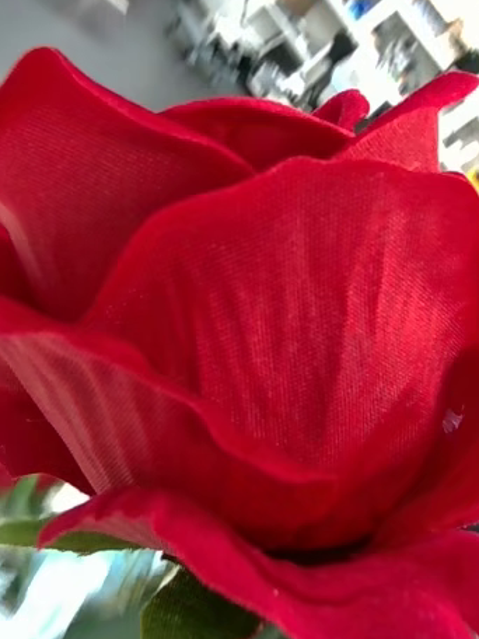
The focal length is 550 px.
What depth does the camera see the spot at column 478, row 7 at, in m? 5.028 m
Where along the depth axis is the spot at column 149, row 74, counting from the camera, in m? 3.851 m
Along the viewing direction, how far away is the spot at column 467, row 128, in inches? 200.1 in
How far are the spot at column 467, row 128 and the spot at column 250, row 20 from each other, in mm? 2516 mm
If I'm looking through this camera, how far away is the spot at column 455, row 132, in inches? 201.7 in
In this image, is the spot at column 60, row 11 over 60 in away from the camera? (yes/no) Yes
